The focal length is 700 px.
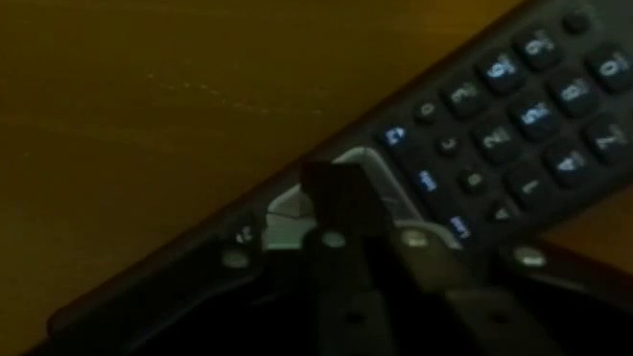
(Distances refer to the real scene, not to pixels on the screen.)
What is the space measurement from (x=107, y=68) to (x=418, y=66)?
9.8 centimetres

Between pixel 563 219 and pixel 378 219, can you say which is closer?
pixel 378 219

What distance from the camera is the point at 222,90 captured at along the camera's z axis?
0.214 metres

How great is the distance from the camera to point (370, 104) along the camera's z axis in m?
0.205

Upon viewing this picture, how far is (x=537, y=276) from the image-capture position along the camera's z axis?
0.403 ft

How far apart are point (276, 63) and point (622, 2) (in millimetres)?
91

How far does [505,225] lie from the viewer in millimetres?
175

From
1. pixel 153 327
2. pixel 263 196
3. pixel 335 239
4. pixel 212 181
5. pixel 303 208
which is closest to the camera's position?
pixel 153 327

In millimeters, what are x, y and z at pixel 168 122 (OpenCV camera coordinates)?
(-47, -17, 217)

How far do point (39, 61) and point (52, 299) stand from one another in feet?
0.263

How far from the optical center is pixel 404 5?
0.202m

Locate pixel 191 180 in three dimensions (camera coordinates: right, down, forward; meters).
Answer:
(-0.039, 0.001, 0.216)

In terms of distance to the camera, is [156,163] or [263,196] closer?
[263,196]

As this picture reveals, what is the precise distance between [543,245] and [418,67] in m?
0.083

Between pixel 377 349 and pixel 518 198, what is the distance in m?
0.088

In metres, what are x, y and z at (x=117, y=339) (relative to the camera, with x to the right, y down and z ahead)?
(-0.028, 0.023, 0.099)

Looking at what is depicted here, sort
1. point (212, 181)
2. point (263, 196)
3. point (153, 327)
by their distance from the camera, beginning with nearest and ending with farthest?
point (153, 327) < point (263, 196) < point (212, 181)

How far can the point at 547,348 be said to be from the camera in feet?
0.324

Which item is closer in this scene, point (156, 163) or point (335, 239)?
point (335, 239)

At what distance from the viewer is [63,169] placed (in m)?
0.226

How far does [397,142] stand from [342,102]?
3.5cm

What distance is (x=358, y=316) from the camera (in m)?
0.102

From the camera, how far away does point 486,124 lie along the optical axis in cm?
17.2
